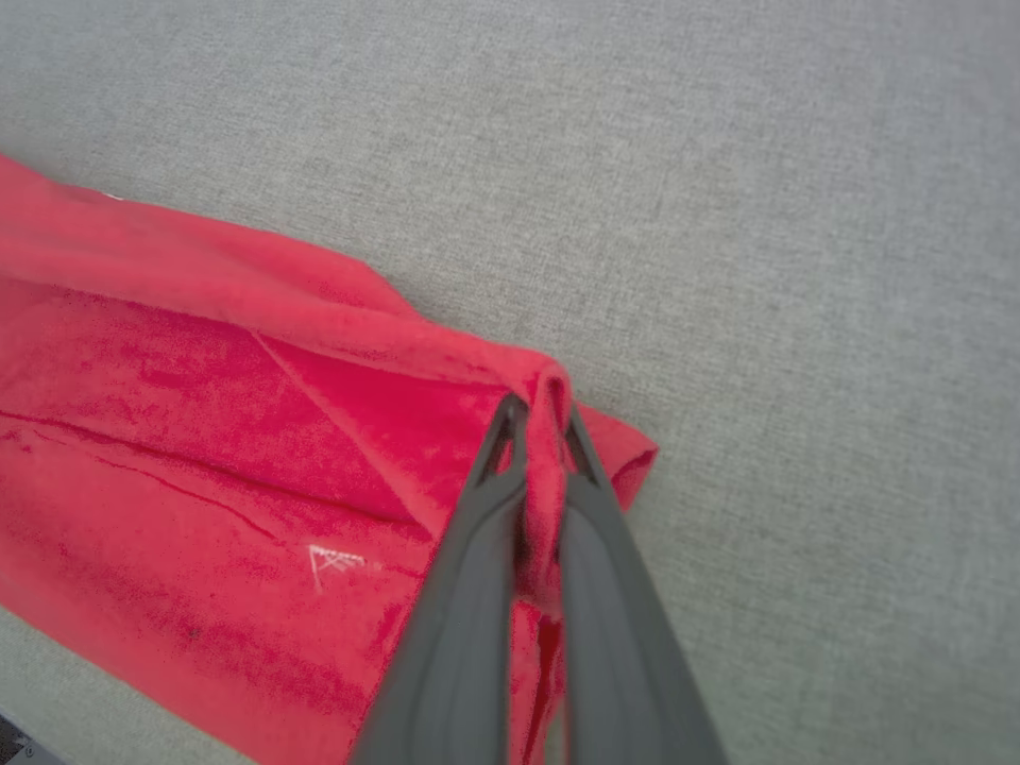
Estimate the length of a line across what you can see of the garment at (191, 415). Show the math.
Physical size ≈ 15.6 cm
Endpoints: (89, 658), (268, 233)
Apparent size = √((268 - 89)² + (658 - 233)²) = 461 px
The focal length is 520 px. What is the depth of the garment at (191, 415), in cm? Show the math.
Distance from the camera = focal length × physical size / apparent size = 520 × 15.6 / 461 = 17.6 cm
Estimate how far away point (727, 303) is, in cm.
17.0
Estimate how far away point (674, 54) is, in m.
0.206
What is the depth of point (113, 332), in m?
0.194
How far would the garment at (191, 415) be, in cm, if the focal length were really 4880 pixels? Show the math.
Distance from the camera = focal length × physical size / apparent size = 4880 × 15.6 / 461 = 165.1 cm
